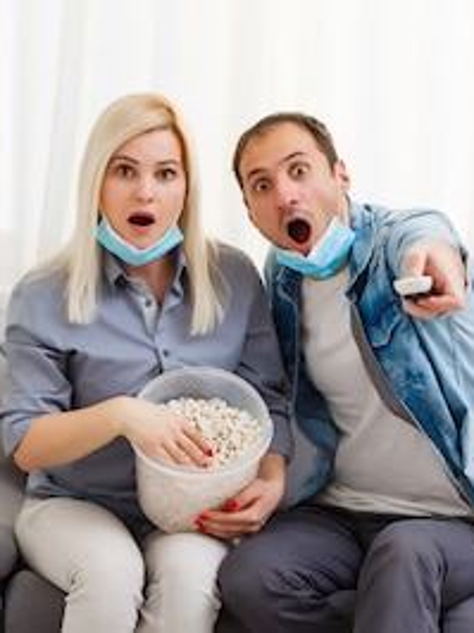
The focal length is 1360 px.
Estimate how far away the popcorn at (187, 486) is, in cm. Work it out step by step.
Edges: (194, 366), (194, 532)
Physical span ≈ 29.4 cm
Apparent span = 532 - 366 = 166 px
Depth = focal length · physical span / apparent span = 1360 · 29.4 / 166 = 240.9 cm
